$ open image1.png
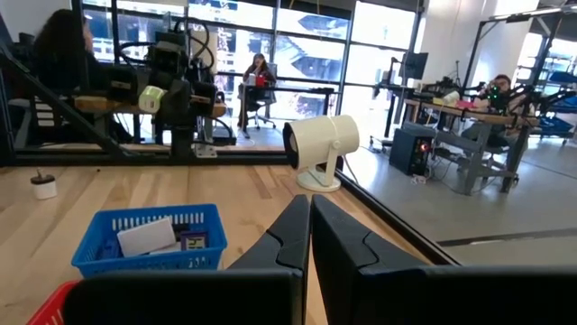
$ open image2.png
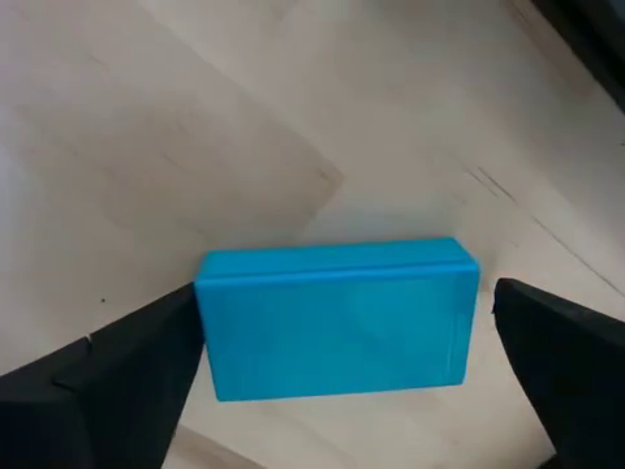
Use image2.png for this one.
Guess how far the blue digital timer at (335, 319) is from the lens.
Maybe 0.3 ft.

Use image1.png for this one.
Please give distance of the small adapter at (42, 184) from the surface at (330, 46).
My estimate is 13.9 ft.

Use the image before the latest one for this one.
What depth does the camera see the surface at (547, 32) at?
I'd estimate 10.8 ft.

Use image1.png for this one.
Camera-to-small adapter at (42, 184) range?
1.6 ft or so.

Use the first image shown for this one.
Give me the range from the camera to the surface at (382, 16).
13.9 ft or so.

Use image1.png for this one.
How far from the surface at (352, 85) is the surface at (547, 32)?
I'd say 7.5 ft.

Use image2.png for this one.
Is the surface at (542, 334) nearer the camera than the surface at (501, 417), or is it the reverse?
That would be the surface at (542, 334).

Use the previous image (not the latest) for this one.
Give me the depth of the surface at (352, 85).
Roughly 14.5 ft.

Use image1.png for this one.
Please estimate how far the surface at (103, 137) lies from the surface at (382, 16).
~14.7 ft

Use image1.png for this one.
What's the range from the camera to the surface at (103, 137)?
About 2.2 ft from the camera.

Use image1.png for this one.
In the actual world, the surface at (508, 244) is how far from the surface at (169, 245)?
Straight line: 8.4 ft.

